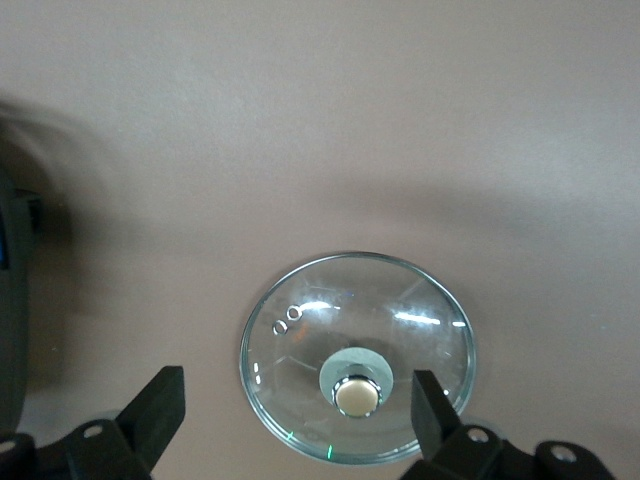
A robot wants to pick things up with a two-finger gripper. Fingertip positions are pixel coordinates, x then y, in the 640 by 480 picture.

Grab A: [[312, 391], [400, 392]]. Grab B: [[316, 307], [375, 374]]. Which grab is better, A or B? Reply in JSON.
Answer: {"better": "A", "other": "finger_hits_object"}

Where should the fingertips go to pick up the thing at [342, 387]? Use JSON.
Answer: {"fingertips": [[309, 375], [402, 369]]}

